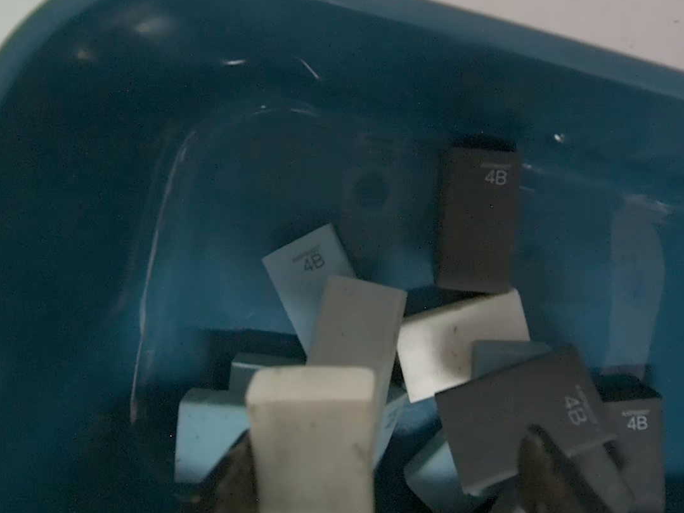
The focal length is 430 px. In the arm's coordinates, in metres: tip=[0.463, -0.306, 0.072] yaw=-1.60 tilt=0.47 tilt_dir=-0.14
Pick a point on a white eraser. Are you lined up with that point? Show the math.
White eraser: at (314, 467)
Going straight down, the gripper lands at: (388, 366)
Offset right in the picture ≈ -0.016 m
Offset up in the picture ≈ 0.007 m, ignoring height (the point only appears below the landing spot because of the viewpoint)
Picture right, in the arm's axes = (cos(yaw), sin(yaw)) = (cos(-1.60), sin(-1.60)) = (-0.029, -1.000)
Picture up, in the arm's axes = (-sin(yaw), cos(yaw)) = (1.000, -0.029)
Move = offset right × picture right + offset up × picture up = -0.016 × (-0.029, -1.000) + 0.007 × (1.000, -0.029) = (0.007, 0.016) m
New position = tip + move = (0.463, -0.306) + (0.007, 0.016) = (0.470, -0.290) m
Distance to move = √(0.007² + 0.016²) = 0.017 m
Lined up (within 0.02 m)? 0.017 < 0.02, so yes
